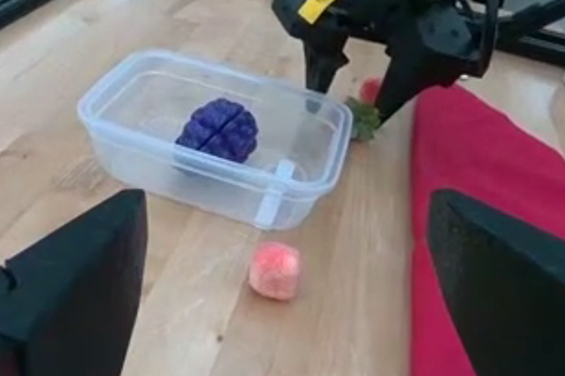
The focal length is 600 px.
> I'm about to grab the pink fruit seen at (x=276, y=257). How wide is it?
1.0in.
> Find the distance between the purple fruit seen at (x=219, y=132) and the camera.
15.7in.
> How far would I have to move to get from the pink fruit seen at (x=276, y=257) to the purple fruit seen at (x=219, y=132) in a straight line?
4.0in.
